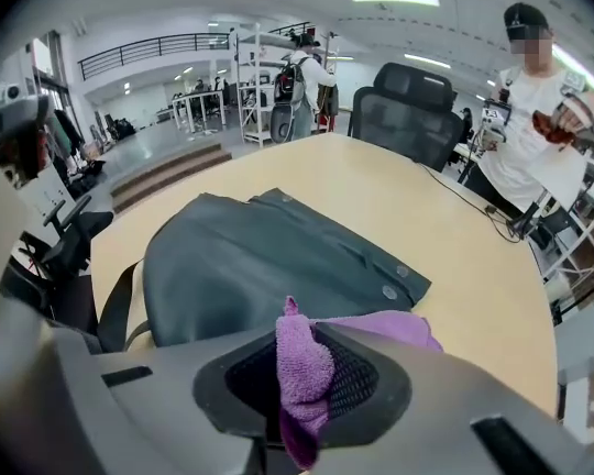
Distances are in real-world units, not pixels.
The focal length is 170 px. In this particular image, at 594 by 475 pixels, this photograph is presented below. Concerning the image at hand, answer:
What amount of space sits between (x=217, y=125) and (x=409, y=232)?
4.311m

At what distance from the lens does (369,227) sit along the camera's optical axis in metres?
0.278

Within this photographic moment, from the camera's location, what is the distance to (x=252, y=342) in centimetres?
7.5

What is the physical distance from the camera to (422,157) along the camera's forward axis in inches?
23.64

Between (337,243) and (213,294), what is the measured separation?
167 millimetres

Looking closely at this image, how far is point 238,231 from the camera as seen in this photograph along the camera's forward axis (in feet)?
0.627

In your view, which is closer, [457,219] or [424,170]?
[457,219]

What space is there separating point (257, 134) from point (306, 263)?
3286 mm

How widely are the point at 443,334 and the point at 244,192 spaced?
1.361 feet

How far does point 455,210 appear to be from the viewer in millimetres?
350

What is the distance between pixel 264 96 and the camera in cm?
238.6

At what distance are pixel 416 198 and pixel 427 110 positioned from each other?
1.711 ft

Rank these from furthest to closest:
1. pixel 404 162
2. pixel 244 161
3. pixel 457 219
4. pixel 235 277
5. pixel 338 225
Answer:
pixel 404 162 → pixel 244 161 → pixel 457 219 → pixel 338 225 → pixel 235 277

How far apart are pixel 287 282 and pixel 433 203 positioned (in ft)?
1.460

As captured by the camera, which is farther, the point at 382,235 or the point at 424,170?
the point at 424,170

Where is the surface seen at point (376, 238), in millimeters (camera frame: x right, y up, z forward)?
(133, 0, 260)

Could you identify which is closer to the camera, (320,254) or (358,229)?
(320,254)

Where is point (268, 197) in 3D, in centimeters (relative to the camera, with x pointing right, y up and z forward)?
(-5.2, 7.5, 30.6)

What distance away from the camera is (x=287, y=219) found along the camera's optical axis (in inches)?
10.20

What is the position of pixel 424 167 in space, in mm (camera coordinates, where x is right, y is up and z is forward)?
(520, 297, 555)

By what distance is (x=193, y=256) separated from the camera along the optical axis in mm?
154

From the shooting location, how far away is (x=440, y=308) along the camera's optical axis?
171mm

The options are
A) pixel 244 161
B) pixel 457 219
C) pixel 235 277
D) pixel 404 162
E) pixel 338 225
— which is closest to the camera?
pixel 235 277
